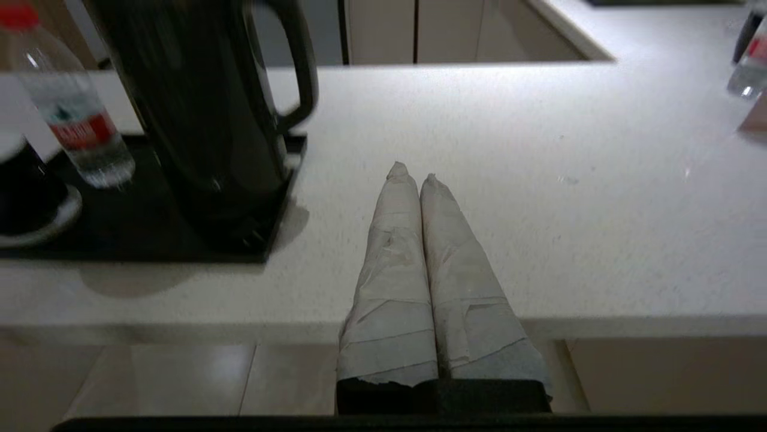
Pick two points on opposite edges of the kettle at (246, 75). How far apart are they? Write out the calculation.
Actual size ≈ 18.3 cm
Edge pixels: (141, 124), (311, 45)
Apparent size = √((311 - 141)² + (124 - 45)²) = 187 px
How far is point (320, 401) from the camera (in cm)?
111.0
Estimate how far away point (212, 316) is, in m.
0.360
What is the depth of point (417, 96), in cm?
67.8
